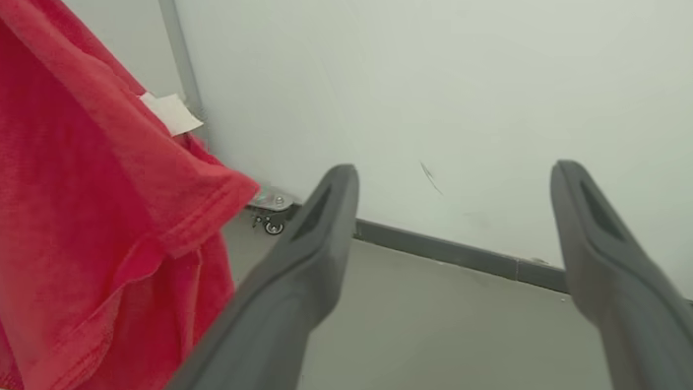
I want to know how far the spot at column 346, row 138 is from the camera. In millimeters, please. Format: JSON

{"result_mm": 917}

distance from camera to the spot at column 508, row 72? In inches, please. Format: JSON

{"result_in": 27.0}

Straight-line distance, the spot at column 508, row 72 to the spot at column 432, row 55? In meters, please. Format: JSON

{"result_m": 0.122}

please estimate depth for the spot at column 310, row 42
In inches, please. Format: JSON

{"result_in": 33.7}

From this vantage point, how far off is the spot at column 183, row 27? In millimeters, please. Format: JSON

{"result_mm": 1000}

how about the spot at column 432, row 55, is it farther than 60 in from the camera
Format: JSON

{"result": false}

